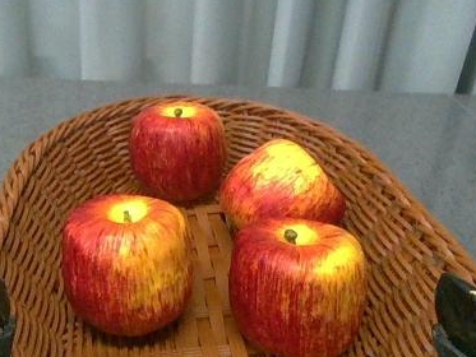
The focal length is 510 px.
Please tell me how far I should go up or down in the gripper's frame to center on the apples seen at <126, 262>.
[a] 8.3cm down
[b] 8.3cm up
[a]
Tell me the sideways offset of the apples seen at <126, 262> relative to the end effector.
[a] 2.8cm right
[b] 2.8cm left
[b]
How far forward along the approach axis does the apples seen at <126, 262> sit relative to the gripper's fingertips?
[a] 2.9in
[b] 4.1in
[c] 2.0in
[b]
